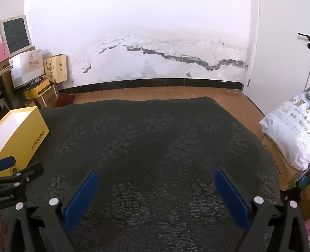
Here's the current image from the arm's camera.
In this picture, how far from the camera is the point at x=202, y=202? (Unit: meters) 0.23
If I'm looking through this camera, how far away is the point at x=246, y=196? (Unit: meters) 0.07
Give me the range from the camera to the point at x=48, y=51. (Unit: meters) 1.25
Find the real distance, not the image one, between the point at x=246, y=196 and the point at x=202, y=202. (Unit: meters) 0.20
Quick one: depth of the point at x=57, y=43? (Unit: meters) 1.21
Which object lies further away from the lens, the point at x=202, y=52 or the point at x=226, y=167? point at x=202, y=52
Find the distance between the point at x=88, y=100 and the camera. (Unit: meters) 1.50
